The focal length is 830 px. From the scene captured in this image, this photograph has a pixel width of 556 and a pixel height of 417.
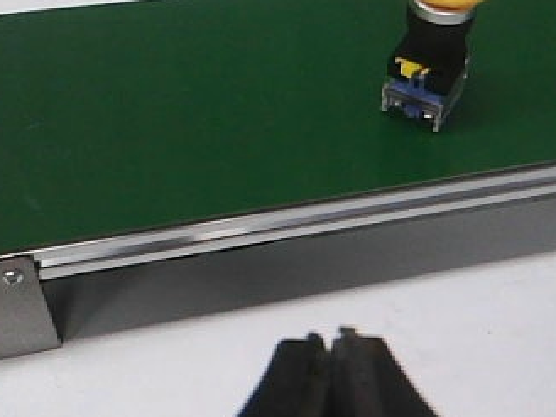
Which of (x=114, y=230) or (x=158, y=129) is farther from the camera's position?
(x=158, y=129)

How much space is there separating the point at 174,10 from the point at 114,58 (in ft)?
0.149

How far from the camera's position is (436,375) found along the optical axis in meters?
0.378

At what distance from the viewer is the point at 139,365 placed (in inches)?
14.94

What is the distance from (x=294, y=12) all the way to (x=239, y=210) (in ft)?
0.444

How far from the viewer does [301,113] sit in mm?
385

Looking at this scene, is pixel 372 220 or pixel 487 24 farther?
pixel 487 24

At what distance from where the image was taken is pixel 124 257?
348 millimetres

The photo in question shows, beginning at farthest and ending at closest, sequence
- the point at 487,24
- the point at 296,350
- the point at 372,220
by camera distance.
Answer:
the point at 487,24 → the point at 372,220 → the point at 296,350

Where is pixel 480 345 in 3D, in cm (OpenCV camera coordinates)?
(9.6, 6.5, 38.9)

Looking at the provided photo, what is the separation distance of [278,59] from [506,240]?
151mm

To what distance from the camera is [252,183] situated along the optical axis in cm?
35.8

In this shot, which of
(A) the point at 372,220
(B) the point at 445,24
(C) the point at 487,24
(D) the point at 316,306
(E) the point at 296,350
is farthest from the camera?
(C) the point at 487,24

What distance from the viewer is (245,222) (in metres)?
0.349

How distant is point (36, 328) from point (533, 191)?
0.756 ft

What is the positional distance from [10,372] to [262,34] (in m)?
0.200

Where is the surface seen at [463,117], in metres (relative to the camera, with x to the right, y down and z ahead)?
(0.088, -0.043, 0.385)

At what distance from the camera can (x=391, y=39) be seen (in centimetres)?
42.0

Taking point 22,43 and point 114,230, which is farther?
point 22,43

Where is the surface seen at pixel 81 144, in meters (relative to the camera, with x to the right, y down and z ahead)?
(-0.086, -0.028, 0.371)

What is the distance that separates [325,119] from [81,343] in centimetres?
15.2

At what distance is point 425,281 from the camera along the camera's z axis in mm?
411

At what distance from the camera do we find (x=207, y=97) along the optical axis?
391 mm
